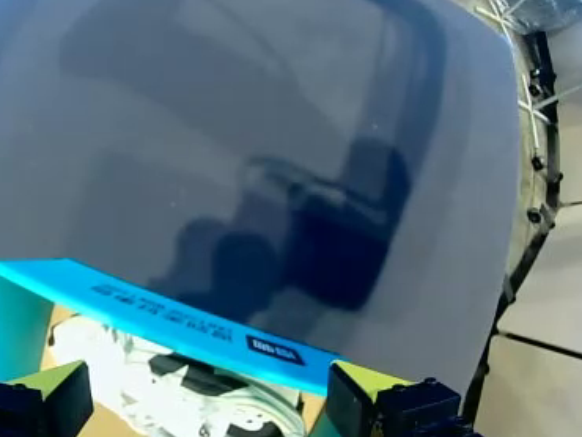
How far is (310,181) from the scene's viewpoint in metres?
0.40

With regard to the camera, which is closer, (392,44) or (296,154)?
(296,154)

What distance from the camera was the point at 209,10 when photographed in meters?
0.40

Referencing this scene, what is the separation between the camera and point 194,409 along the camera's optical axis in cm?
24.6

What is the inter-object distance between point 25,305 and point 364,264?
0.39 meters

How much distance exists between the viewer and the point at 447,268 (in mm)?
422

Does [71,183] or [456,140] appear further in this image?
[456,140]

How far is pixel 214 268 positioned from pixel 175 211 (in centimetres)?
7.9

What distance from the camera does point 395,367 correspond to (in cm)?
39.3

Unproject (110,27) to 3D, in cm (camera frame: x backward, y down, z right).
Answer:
(-36.9, -28.4, -23.7)

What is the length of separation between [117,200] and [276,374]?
0.27 meters

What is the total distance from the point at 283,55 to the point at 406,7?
0.27 meters

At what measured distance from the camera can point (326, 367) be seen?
11.86 inches

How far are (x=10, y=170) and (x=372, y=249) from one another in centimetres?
48.3

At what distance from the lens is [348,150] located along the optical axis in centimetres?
40.9

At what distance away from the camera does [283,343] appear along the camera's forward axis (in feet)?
1.12

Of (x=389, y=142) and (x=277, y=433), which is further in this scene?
(x=389, y=142)

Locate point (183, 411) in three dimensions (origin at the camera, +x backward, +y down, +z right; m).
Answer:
(-0.244, 0.168, -0.086)

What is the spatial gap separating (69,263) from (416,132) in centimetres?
47.3

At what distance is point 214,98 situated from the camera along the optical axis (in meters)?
0.38

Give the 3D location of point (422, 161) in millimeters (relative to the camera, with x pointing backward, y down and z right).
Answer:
(-430, -79, 184)
